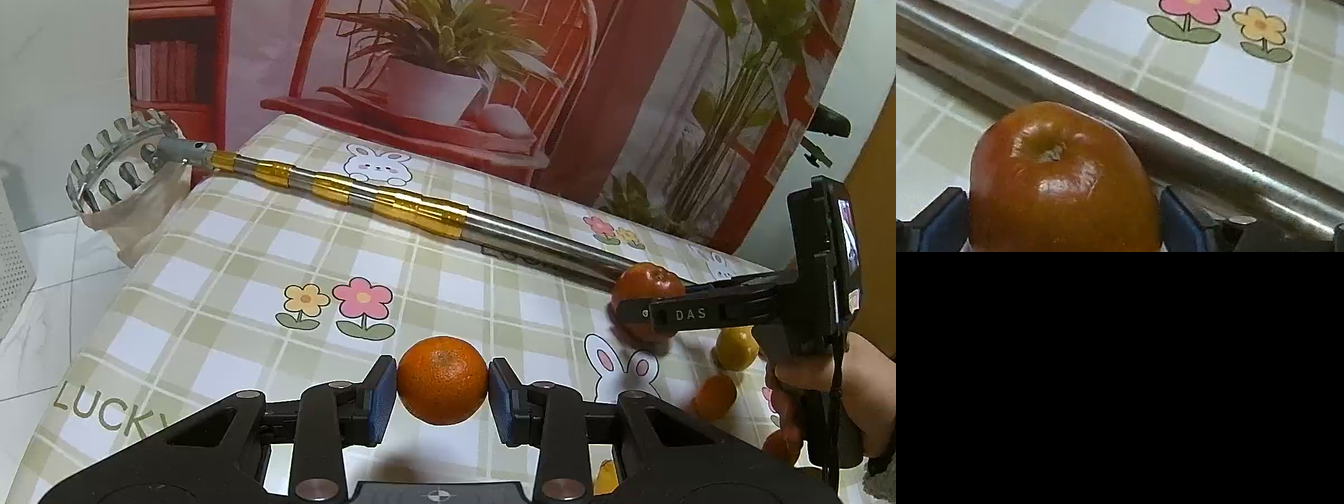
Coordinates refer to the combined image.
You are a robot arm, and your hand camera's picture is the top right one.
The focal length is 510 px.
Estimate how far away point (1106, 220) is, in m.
0.116
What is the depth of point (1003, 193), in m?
0.122
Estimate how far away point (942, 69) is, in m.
0.212
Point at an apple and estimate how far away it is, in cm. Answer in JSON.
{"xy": [1066, 215], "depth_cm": 11.5}
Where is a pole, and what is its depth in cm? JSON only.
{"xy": [1021, 72], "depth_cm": 19.5}
